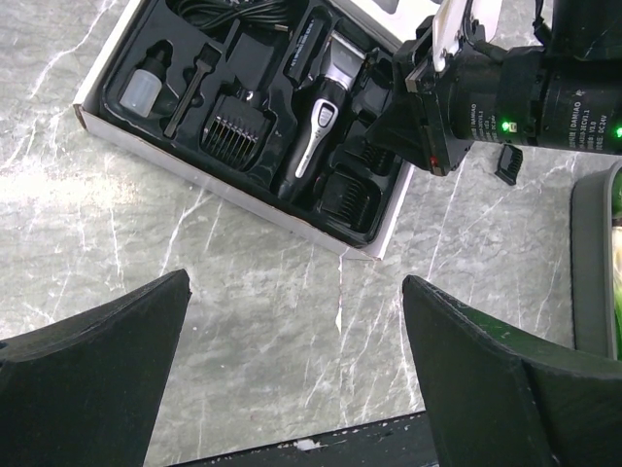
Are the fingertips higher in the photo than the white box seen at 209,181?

Nope

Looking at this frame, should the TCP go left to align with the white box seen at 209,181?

Yep

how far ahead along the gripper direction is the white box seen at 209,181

~15.1 cm

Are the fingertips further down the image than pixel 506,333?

Nope

